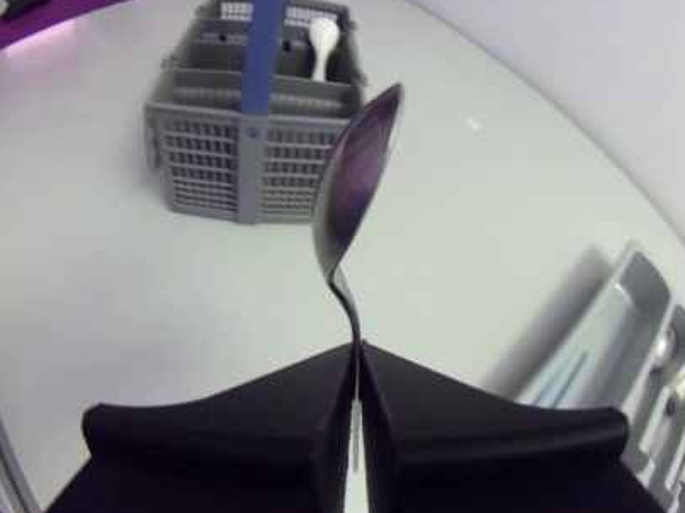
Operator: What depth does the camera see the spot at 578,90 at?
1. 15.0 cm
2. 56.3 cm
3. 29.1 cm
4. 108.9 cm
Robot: 2
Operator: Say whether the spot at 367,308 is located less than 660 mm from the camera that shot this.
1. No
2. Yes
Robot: 2
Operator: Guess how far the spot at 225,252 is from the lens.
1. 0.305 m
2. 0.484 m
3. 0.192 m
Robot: 1
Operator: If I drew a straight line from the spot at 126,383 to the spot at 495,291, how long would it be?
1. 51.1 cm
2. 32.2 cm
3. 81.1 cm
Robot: 2
